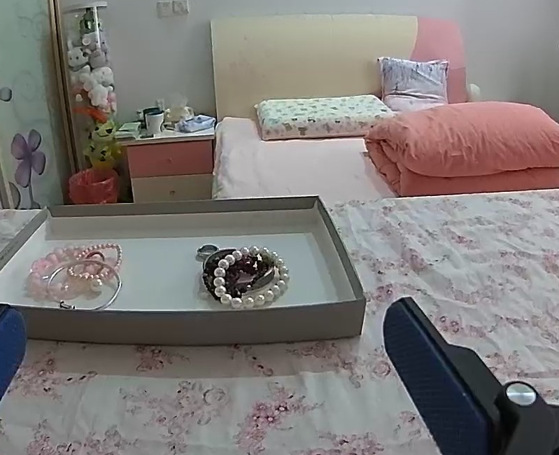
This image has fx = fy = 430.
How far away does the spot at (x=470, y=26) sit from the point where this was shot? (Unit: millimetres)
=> 2274 millimetres
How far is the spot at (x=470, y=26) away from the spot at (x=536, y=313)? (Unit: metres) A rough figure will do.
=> 2.52 metres
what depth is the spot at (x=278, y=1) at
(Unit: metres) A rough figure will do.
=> 2.12 metres
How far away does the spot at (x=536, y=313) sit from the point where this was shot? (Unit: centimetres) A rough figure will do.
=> 33 centimetres
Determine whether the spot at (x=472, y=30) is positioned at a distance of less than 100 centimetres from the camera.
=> no
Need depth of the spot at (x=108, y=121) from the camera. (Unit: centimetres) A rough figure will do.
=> 211 centimetres
